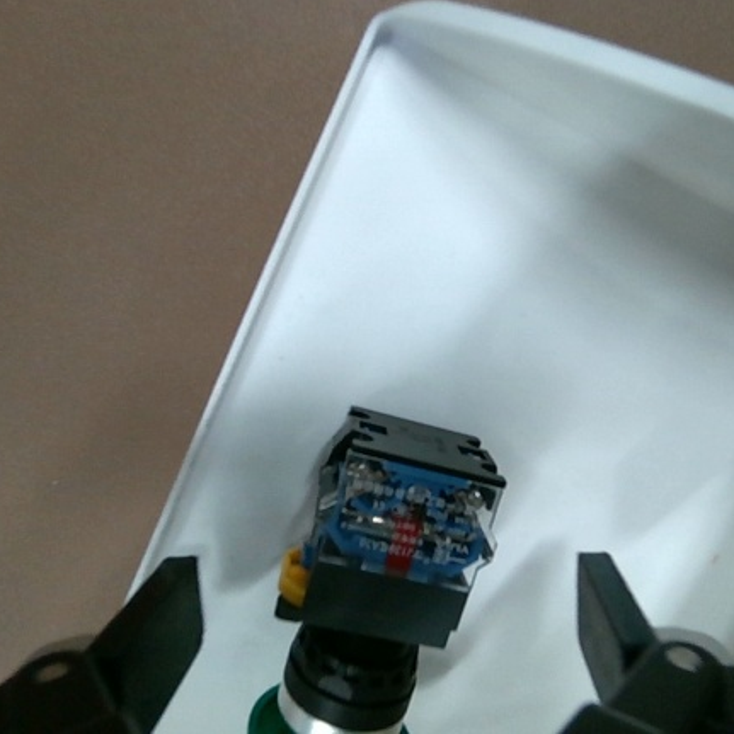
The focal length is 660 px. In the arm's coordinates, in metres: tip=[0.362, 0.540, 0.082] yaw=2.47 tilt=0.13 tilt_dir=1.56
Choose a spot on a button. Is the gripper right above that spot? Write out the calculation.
Button: pixel (395, 532)
Where the gripper would land: (388, 567)
Gap right in the image ≈ 0.001 m
Gap up in the image ≈ 0.026 m
Image right, in the arm's axes = (cos(yaw), sin(yaw)) = (cos(2.47), sin(2.47)) = (-0.783, 0.622)
Image up, in the arm's axes = (-sin(yaw), cos(yaw)) = (-0.622, -0.783)
Move = gap right × image right + gap up × image up = 0.001 × (-0.783, 0.622) + 0.026 × (-0.622, -0.783) = (-0.017, -0.020) m
Goal = tip + move = (0.362, 0.540) + (-0.017, -0.020) = (0.345, 0.520) m
Length of the move = √((-0.017)² + (-0.020)²) = 0.026 m
Lined up (within 0.02 m)? 0.026 ≥ 0.02, so no
